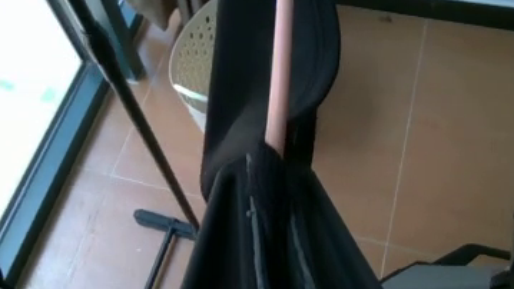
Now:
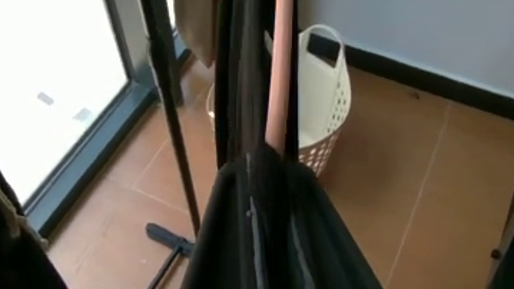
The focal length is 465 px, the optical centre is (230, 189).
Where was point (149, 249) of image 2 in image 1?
[142, 236]
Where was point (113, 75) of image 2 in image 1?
[66, 56]
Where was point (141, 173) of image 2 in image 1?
[117, 158]
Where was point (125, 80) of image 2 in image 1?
[79, 61]
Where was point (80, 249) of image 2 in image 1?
[72, 250]
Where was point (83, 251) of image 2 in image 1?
[75, 251]
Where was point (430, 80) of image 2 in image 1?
[401, 1]
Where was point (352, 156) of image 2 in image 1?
[333, 98]
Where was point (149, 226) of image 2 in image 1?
[137, 213]
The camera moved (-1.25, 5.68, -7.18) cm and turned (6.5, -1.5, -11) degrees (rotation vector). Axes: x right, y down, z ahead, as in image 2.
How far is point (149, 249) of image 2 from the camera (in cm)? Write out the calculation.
Match in image 1: (142, 236)
Lens distortion: small
With the camera's turn undone = (142, 236) rotated by (-6.5, 1.5, 11) degrees = (141, 273)
Parallax in y = 273 - 249 = 24 px
Pixels from centre = 273 - 189 = 84 px
Depth = (focal length * move down - pixels from centre * move ahead) / parallax = (465 * 5.68 - 84 * (-7.18)) / 24 = (2641.2 - (-603.12)) / 24 = 3244.32 / 24 = 135.2 cm
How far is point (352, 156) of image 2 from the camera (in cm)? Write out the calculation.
Match in image 1: (333, 98)
Lens distortion: small
With the camera's turn undone = (333, 98) rotated by (-6.5, 1.5, 11) degrees = (355, 173)
Parallax in y = 173 - 156 = 17 px
Pixels from centre = 173 - 189 = -16 px
Depth = (focal length * move down - pixels from centre * move ahead) / parallax = (465 * 5.68 - (-16) * (-7.18)) / 17 = (2641.2 - 114.88) / 17 = 2526.32 / 17 = 148.6 cm
